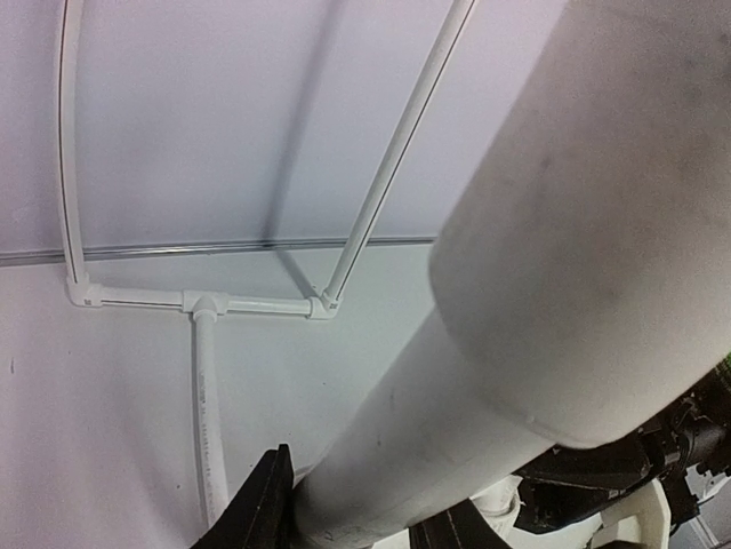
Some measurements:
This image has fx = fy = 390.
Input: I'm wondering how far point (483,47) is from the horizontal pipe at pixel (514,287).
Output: 76.1 cm
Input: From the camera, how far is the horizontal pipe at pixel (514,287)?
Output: 4.5 cm
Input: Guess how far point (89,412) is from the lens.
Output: 35.6 cm
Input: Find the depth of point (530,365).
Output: 4.4 cm
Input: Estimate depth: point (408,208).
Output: 86.5 cm
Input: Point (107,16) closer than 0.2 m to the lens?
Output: No
